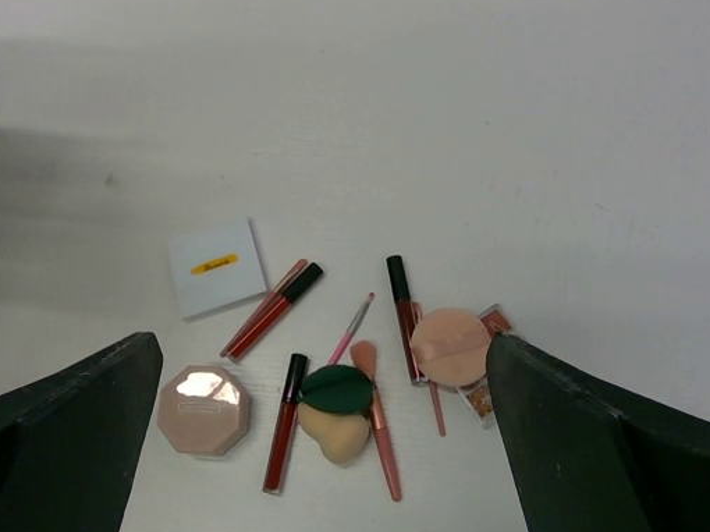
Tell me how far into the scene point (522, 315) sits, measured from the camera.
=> 17.0 inches, roughly.
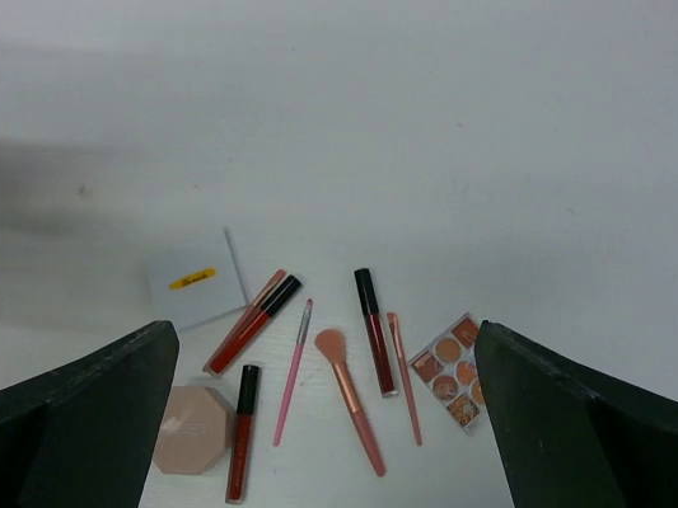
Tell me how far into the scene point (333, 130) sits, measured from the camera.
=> 18.2 inches, roughly.
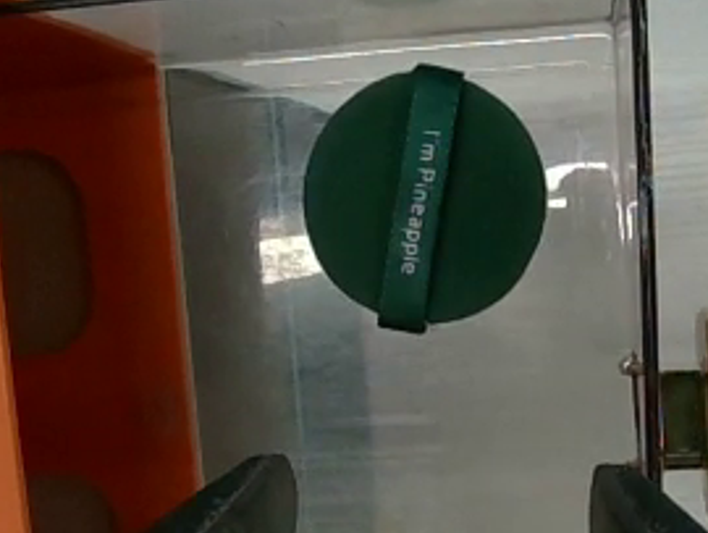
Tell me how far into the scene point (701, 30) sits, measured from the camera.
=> 14.3 inches, roughly.
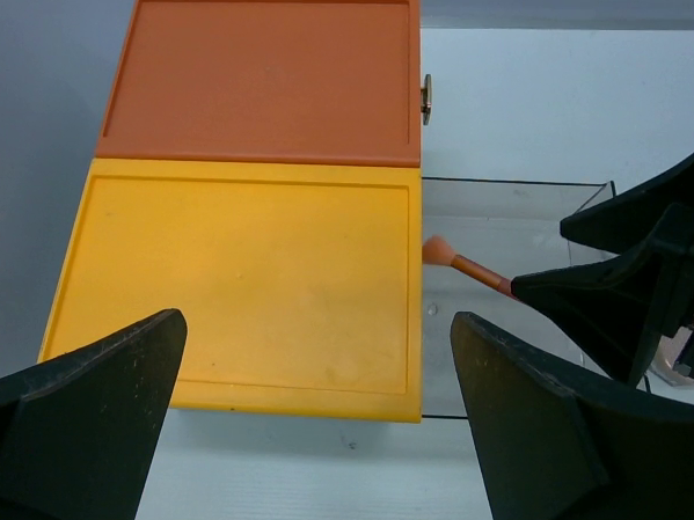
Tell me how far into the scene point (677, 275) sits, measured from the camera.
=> 6.4 inches, roughly.
